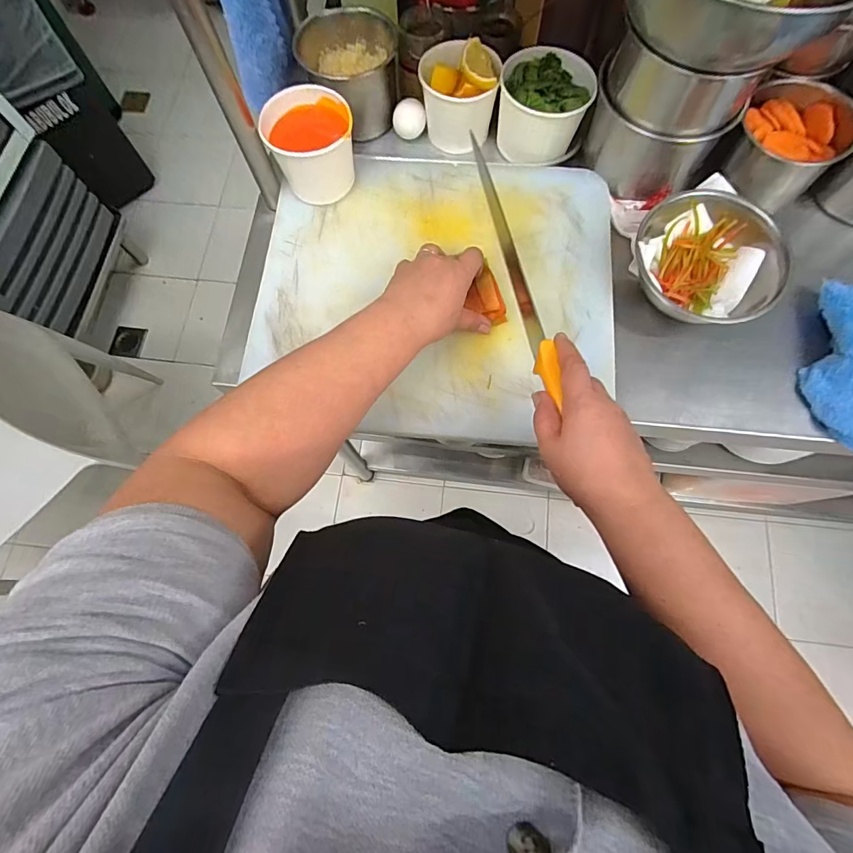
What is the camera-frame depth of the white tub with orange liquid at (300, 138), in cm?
51.9
